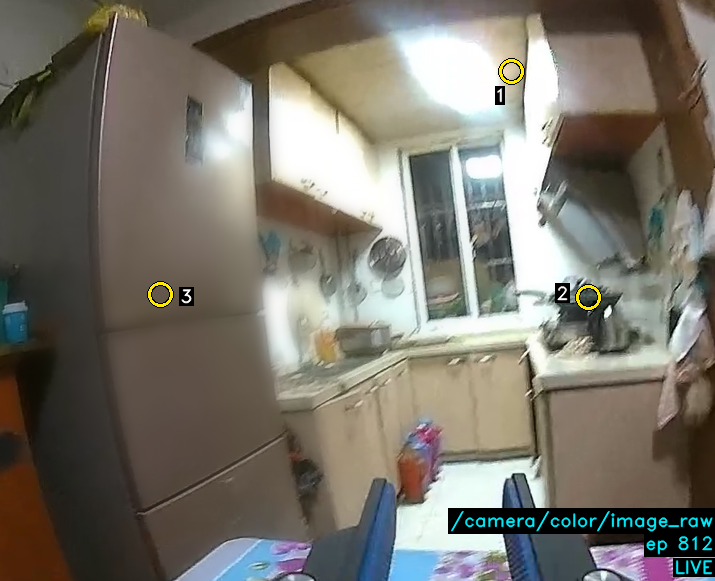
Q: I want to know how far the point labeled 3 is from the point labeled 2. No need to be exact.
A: 1.7 m
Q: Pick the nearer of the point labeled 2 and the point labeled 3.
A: the point labeled 3
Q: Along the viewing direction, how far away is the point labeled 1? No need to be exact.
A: 2.5 m
